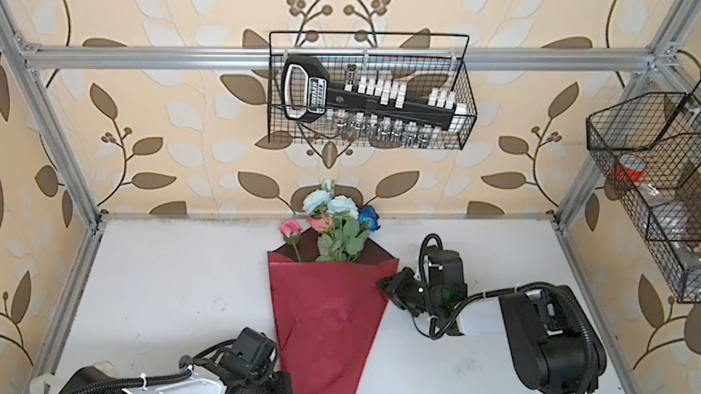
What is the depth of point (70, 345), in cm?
101.6
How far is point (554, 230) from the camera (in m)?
1.219
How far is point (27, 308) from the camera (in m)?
1.004
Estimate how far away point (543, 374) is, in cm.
60.0
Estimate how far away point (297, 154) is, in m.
1.129
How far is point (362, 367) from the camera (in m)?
0.960
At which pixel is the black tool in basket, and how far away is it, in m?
(308, 93), 0.877 m
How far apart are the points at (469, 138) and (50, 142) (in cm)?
86.7
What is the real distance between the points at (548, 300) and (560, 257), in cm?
54.8
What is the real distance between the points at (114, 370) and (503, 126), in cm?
95.2
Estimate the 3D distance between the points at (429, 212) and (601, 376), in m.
0.701
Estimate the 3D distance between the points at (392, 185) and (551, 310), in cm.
59.4
